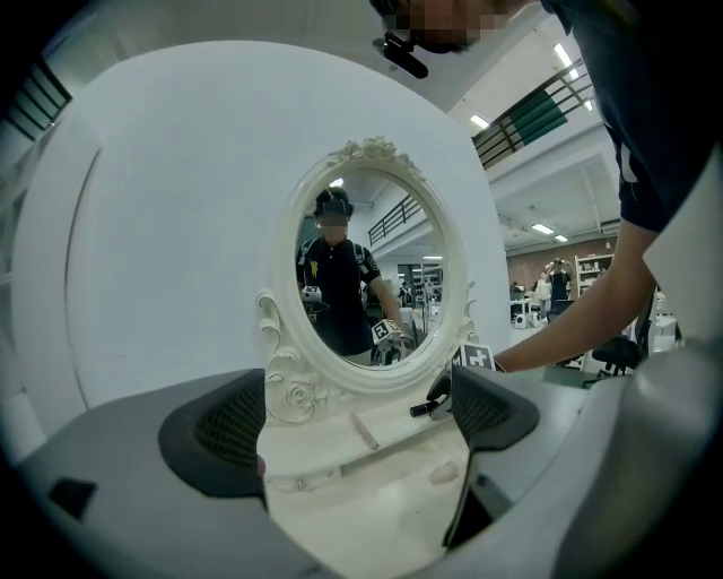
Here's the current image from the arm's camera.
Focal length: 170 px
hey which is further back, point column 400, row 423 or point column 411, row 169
point column 411, row 169
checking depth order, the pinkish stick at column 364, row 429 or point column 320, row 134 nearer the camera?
the pinkish stick at column 364, row 429
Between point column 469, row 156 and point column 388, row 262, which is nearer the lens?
point column 388, row 262
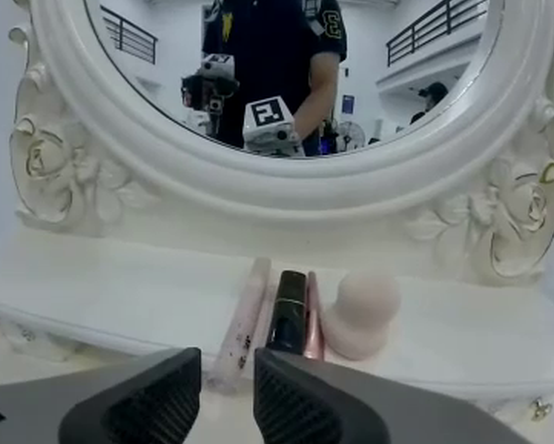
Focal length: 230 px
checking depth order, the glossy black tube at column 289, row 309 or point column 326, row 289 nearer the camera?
the glossy black tube at column 289, row 309
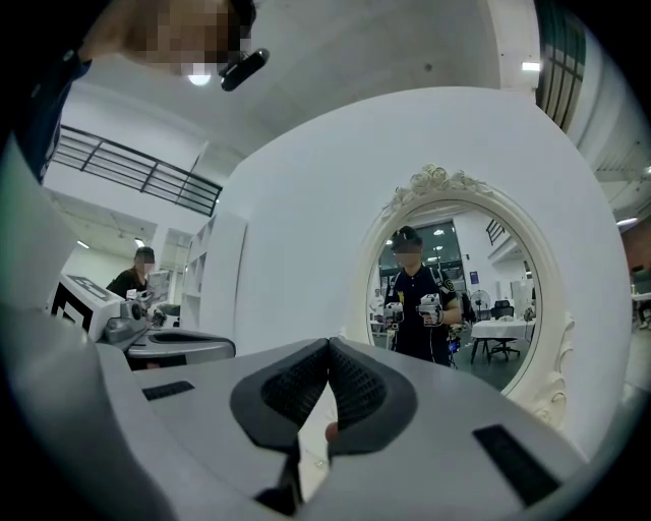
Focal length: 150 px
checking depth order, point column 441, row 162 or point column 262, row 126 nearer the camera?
point column 441, row 162
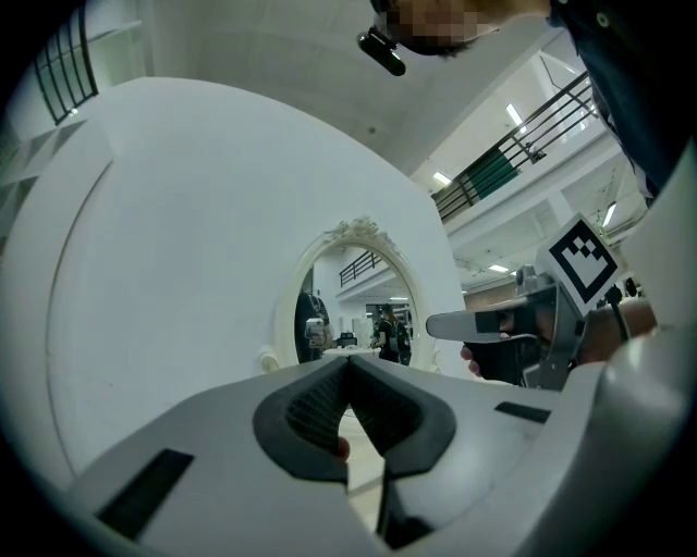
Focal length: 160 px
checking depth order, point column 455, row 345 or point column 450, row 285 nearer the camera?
point column 455, row 345
